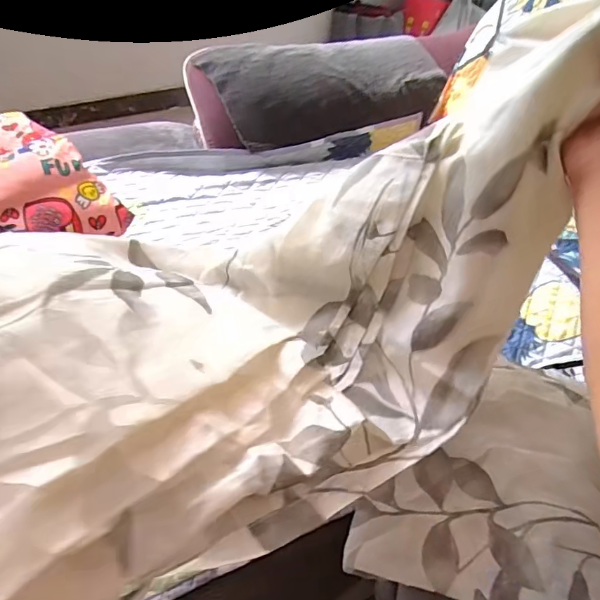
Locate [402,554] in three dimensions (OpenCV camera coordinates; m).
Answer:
(0.094, 0.233, 0.431)

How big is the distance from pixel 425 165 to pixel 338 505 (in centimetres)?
32.2

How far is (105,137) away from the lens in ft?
3.612

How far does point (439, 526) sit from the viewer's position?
43.6 cm

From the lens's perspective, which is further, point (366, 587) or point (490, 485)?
point (366, 587)

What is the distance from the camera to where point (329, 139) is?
3.487ft

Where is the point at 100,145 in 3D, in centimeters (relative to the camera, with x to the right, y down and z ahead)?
(-45.1, -34.9, 106.0)

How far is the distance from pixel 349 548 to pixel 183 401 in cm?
23.9

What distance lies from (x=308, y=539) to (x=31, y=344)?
351 mm

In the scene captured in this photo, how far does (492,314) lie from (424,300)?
0.065m

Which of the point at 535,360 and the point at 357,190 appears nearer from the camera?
the point at 357,190

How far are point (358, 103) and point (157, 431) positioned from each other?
952mm

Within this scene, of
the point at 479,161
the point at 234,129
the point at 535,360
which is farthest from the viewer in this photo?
the point at 234,129

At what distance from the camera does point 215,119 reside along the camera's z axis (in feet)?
3.339

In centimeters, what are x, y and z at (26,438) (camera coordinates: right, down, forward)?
(-17.0, 8.6, 29.2)

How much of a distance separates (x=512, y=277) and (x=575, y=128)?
14.4 centimetres

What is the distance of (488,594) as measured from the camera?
398mm

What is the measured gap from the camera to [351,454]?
38.7cm

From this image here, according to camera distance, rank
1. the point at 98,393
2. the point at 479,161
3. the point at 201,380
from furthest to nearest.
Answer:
the point at 479,161
the point at 201,380
the point at 98,393

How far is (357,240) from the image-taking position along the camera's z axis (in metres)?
0.487

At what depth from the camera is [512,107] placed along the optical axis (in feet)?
1.381

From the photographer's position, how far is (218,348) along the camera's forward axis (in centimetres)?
39.5

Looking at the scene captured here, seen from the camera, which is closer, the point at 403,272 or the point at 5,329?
the point at 5,329
